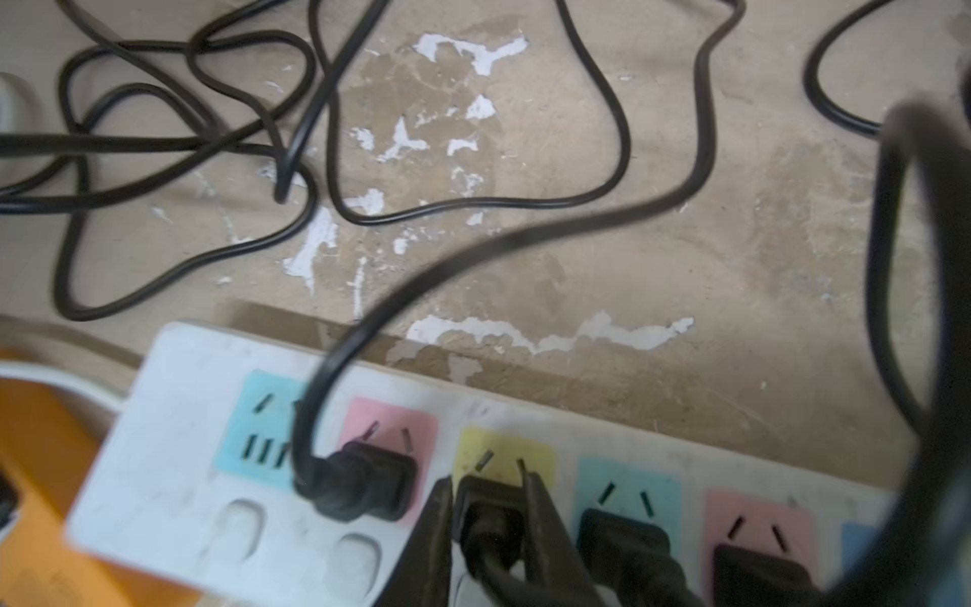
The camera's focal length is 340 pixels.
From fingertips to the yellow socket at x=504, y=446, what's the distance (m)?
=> 0.022 m
